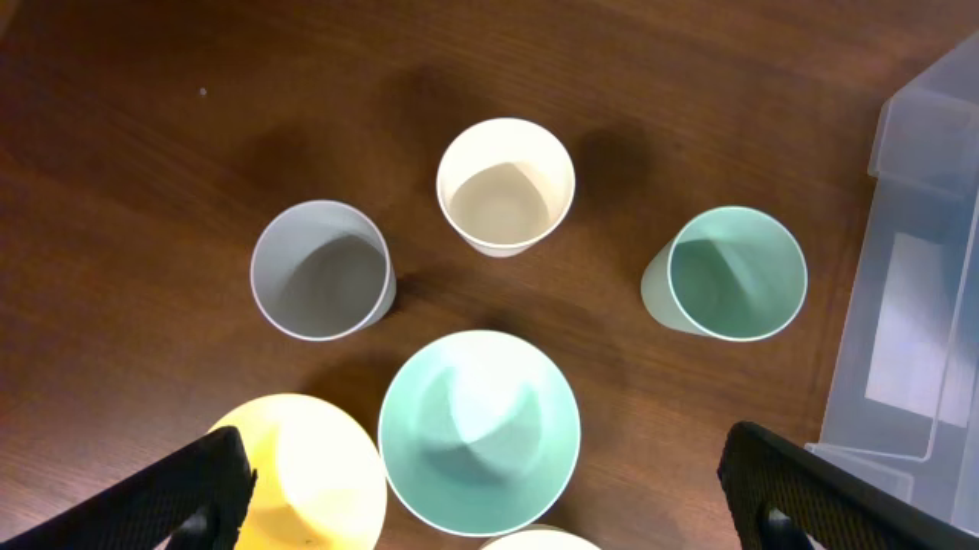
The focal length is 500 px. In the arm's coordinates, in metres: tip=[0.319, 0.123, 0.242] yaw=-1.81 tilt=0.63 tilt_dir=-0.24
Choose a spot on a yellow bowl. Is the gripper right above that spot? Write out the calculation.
Yellow bowl: at (317, 504)
Where the gripper would land: (487, 389)
Offset right in the picture: about -0.113 m
Offset up in the picture: about -0.077 m
Picture right, in the arm's axes = (cos(yaw), sin(yaw)) = (cos(-1.81), sin(-1.81)) = (-0.237, -0.972)
Picture up, in the arm's axes = (-sin(yaw), cos(yaw)) = (0.972, -0.237)
Move = offset right * picture right + offset up * picture up = -0.113 * (-0.237, -0.972) + (-0.077) * (0.972, -0.237) = (-0.048, 0.128) m
Goal = tip + move = (0.319, 0.123) + (-0.048, 0.128) = (0.271, 0.251) m
Length of the move = sqrt((-0.048)^2 + 0.128^2) = 0.137 m
Lined up (within 0.02 m)? 0.137 >= 0.02, so no
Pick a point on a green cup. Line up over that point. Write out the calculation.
Green cup: at (481, 425)
Where the gripper would land: (487, 389)
Offset right in the picture: about -0.003 m
Offset up in the picture: about -0.024 m
Picture right, in the arm's axes = (cos(yaw), sin(yaw)) = (cos(-1.81), sin(-1.81)) = (-0.237, -0.972)
Picture up, in the arm's axes = (-sin(yaw), cos(yaw)) = (0.972, -0.237)
Move = offset right * picture right + offset up * picture up = -0.003 * (-0.237, -0.972) + (-0.024) * (0.972, -0.237) = (-0.023, 0.009) m
Goal = tip + move = (0.319, 0.123) + (-0.023, 0.009) = (0.296, 0.132) m
Length of the move = sqrt((-0.023)^2 + 0.009^2) = 0.025 m
Lined up before the move (within 0.02 m)? 0.025 >= 0.02, so no
